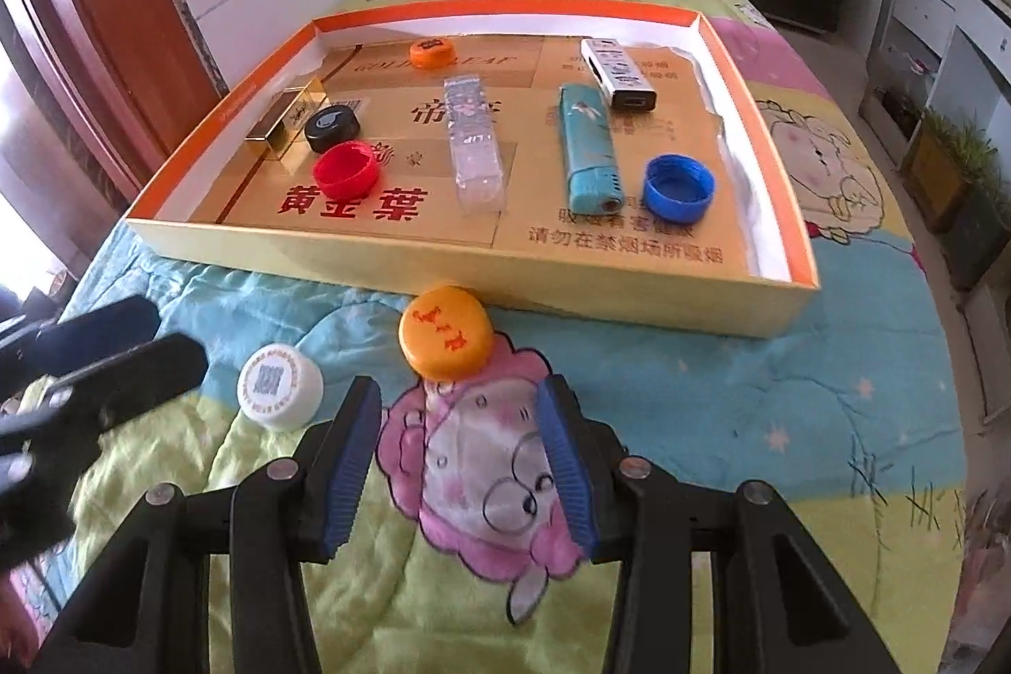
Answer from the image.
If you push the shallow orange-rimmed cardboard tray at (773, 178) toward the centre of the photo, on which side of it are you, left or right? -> right
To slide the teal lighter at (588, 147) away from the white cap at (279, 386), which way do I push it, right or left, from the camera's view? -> right
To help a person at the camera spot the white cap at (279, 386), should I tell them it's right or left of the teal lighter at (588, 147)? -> left
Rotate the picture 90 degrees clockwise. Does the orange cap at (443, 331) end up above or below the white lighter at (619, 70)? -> above
